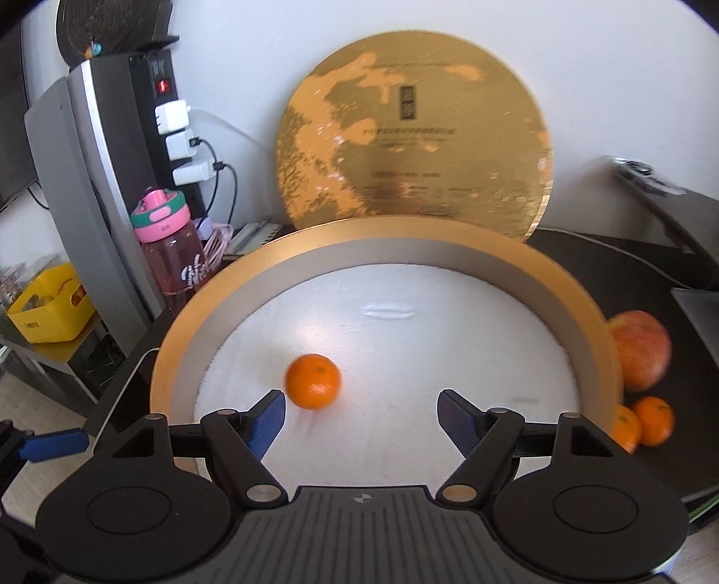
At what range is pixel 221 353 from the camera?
0.32 metres

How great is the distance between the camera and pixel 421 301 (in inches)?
13.94

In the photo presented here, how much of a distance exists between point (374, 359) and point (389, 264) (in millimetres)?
150

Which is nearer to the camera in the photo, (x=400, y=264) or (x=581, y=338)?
(x=581, y=338)

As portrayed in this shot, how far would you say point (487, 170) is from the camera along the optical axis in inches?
14.00

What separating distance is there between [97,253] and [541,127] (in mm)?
676

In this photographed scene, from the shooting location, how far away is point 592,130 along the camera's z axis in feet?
1.22

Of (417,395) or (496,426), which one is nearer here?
(496,426)

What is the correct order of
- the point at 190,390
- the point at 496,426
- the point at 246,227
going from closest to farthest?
the point at 496,426 → the point at 190,390 → the point at 246,227

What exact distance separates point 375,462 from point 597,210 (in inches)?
21.25

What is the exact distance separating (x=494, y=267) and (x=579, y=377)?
15.5 cm

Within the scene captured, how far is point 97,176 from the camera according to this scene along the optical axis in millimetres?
341

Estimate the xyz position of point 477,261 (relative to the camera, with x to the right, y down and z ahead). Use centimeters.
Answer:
(12.8, -6.2, 36.0)

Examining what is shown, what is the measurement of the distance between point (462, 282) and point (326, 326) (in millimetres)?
162

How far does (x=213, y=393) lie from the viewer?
284 mm

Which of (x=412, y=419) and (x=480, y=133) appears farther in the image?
(x=480, y=133)

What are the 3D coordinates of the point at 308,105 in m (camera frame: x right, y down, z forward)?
(-0.073, -0.280, 0.377)

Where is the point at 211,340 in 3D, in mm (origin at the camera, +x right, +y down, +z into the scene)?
(-155, 25, 316)

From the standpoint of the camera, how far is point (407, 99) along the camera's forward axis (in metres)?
0.35

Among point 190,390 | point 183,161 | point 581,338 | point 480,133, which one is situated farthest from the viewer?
point 183,161

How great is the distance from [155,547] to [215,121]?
61.2cm

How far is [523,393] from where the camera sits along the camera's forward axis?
252mm

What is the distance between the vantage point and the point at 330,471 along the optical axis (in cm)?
22.2
